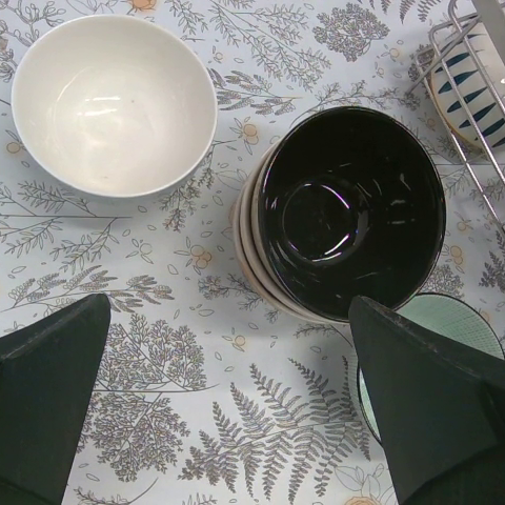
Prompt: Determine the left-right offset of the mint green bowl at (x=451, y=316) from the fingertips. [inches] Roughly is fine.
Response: Roughly 6 in right for the mint green bowl at (x=451, y=316).

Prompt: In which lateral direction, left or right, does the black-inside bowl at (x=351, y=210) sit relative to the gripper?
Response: Right for the black-inside bowl at (x=351, y=210).

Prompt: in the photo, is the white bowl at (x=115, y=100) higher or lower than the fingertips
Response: The white bowl at (x=115, y=100) is higher in the photo.

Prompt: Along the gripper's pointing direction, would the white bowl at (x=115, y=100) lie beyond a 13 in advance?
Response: no

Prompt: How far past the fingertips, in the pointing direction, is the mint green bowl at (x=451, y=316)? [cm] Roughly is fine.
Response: I'd say 7 cm.

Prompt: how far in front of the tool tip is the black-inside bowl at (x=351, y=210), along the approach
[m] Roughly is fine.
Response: 0.11 m.

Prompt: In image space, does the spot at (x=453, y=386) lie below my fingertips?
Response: Yes.

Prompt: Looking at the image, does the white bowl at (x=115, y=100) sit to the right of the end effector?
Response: no

